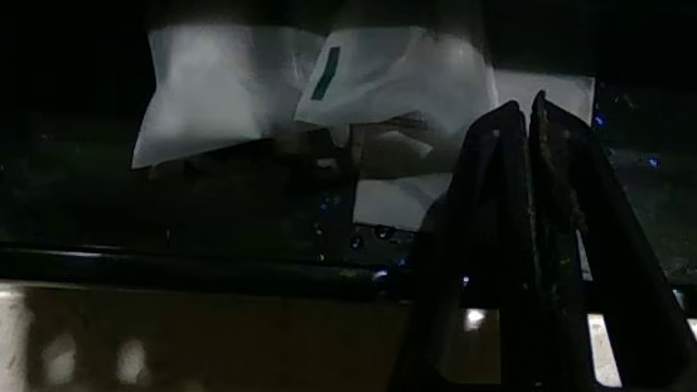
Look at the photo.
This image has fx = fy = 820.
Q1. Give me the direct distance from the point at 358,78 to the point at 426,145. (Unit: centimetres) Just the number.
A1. 1.8

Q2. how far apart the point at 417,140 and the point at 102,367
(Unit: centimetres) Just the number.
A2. 7.0

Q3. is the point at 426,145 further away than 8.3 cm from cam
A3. yes

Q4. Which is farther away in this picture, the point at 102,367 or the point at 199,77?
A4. point at 102,367

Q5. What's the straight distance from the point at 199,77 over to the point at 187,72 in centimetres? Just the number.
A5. 0.2

